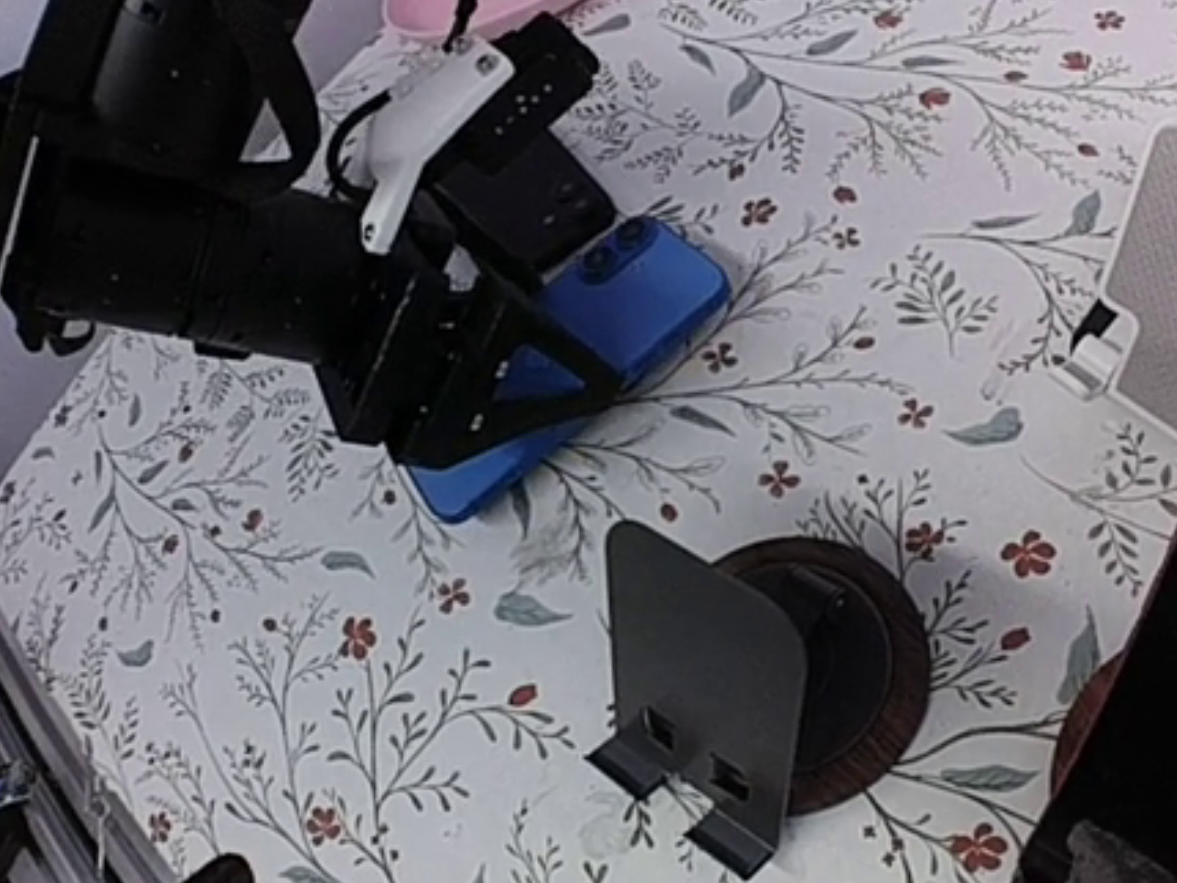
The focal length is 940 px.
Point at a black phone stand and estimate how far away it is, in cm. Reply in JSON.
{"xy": [775, 664], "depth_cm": 22.0}
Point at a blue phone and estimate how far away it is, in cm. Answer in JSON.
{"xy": [640, 289], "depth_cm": 36.8}
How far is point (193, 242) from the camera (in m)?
0.246
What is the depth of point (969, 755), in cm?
26.0
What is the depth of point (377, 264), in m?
0.285
